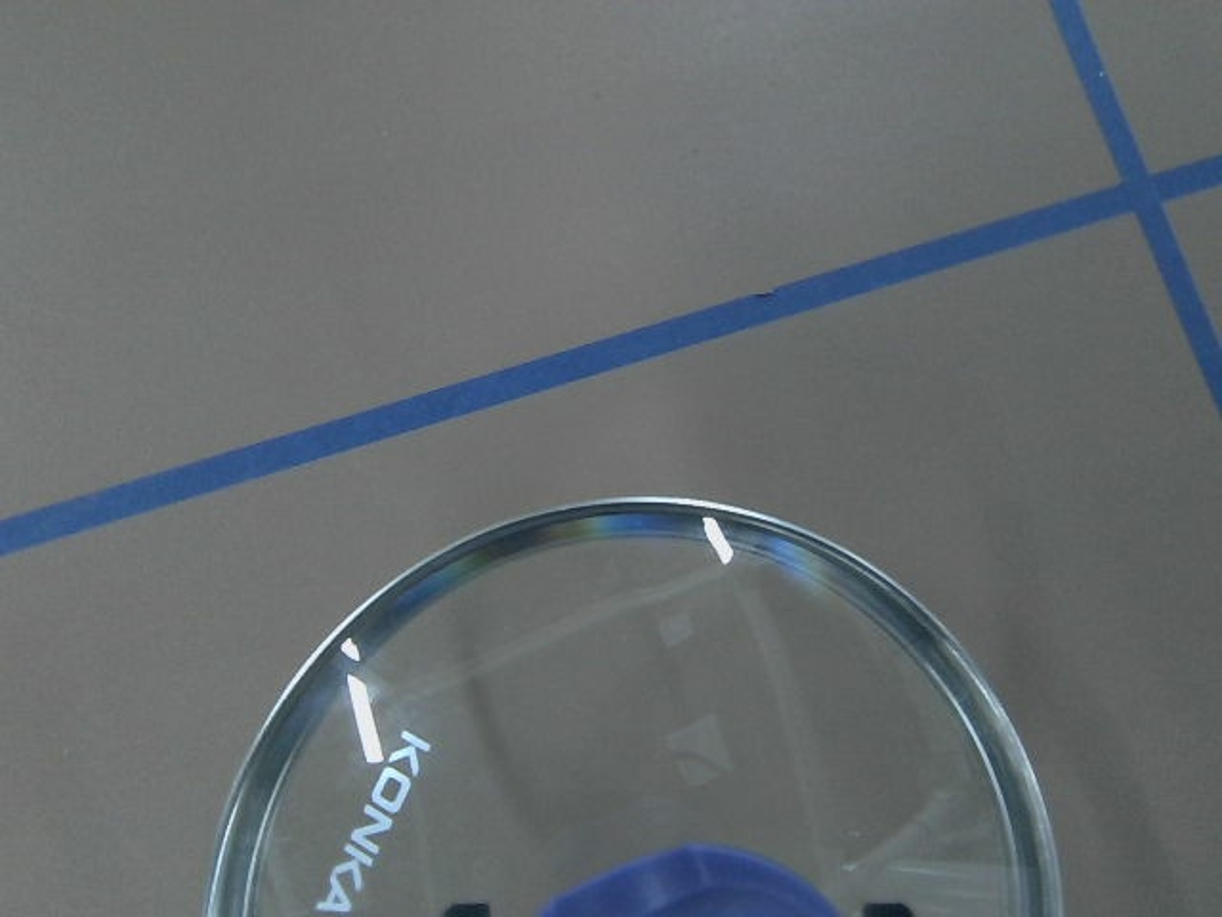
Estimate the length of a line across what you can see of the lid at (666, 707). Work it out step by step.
Actual size ~ 17.3 cm
Opposite edges: (275, 707), (999, 707)
Size in the image = 999 - 275 = 724 px
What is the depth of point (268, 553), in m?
0.259
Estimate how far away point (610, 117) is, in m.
0.283
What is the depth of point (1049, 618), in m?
0.270
